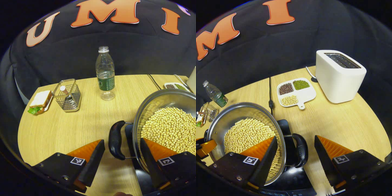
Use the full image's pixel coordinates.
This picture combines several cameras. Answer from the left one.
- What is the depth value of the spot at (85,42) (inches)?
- I'd say 13.9 in.
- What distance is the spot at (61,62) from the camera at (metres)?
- Approximately 0.433 m.
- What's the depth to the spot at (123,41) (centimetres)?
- Depth: 33.2 cm.
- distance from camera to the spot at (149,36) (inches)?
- About 10.5 in.
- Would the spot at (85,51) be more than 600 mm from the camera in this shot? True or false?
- False
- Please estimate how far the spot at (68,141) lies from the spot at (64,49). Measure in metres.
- 0.453 m or so.
